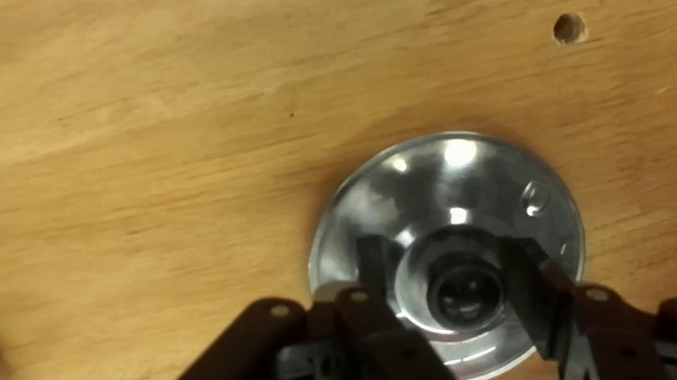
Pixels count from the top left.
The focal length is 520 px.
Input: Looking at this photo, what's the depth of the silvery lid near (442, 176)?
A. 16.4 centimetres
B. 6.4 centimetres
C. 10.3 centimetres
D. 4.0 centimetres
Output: A
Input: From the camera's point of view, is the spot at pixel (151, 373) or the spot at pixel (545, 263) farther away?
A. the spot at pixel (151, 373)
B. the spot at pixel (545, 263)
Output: A
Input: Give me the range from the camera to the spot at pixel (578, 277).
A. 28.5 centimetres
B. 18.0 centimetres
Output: B
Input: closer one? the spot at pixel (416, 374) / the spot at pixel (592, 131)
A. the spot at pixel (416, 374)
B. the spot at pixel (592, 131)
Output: A
